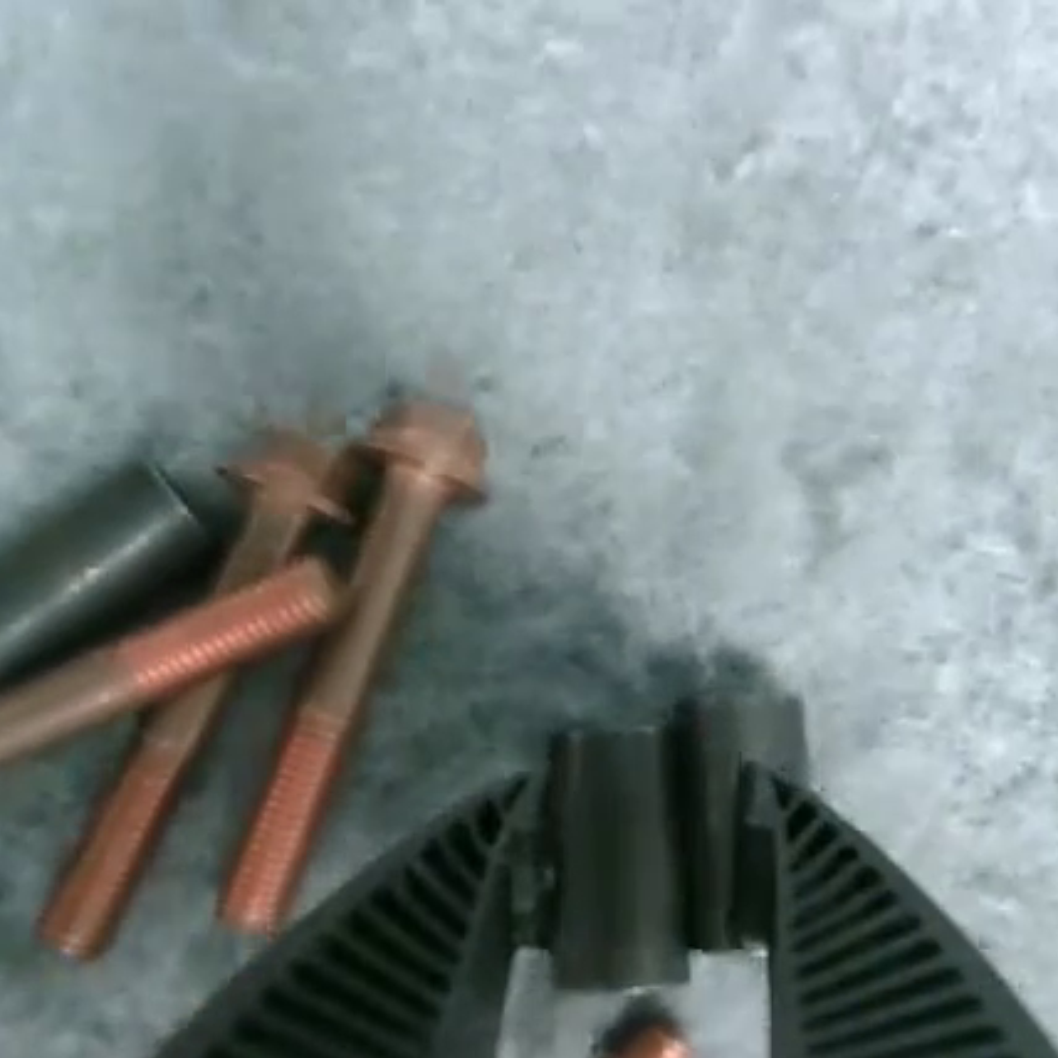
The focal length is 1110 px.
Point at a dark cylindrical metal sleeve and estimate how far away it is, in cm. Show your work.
Pixel: (70, 579)
Edge pixels: (31, 524), (109, 626)
Apparent size = √((109 − 31)² + (626 − 524)²) = 128 px
Actual size ≈ 1.6 cm
Distance from the camera = focal length × actual size / apparent size = 1110 × 1.6 / 128 = 13.9 cm
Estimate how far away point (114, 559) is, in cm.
14.2
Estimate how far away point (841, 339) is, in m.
0.175
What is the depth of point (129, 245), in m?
0.166
